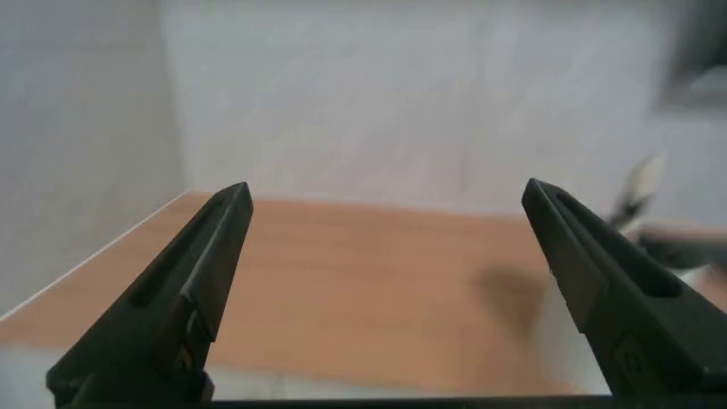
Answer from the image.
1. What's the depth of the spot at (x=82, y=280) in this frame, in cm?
It's 65.5 cm away.
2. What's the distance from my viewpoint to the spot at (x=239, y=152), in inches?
Depth: 39.0 in.
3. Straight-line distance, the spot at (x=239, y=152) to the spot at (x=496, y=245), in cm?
Around 68.8 cm.
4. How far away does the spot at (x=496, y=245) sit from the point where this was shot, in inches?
Around 30.9 in.
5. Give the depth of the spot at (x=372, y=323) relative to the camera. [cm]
It's 56.1 cm away.
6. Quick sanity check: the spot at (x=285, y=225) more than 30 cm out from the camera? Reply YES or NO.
YES
